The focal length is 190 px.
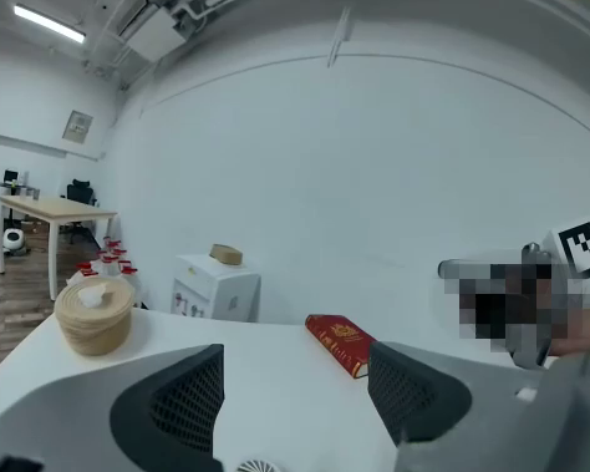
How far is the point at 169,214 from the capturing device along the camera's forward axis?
1.35 metres

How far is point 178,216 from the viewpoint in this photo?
4.241ft

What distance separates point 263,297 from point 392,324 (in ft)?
2.05

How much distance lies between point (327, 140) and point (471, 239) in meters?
0.77

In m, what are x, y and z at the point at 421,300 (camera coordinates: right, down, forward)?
(0.504, 0.254, 0.637)

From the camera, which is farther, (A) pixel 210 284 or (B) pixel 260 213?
(B) pixel 260 213

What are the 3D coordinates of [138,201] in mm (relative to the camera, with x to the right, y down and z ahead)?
(-1641, -386, 1658)

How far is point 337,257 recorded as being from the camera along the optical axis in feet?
2.61

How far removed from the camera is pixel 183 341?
14.97 inches

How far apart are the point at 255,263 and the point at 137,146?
2397mm

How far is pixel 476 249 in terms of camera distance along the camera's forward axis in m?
0.56

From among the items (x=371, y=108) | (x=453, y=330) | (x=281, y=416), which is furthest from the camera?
(x=371, y=108)

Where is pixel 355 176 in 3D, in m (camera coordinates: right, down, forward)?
(0.264, -0.266, 0.793)

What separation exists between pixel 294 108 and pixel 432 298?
1156 millimetres

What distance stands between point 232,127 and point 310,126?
57.3cm

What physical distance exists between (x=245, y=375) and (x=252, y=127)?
1.22 metres

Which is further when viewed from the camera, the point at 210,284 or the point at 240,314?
the point at 240,314

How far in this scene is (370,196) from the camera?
2.490ft

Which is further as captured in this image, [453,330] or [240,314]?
[240,314]

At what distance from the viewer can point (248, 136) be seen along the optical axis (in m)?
1.07

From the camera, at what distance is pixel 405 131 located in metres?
0.71

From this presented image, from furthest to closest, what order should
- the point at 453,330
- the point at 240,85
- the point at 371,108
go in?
1. the point at 240,85
2. the point at 371,108
3. the point at 453,330

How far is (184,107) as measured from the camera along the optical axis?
1.47 metres
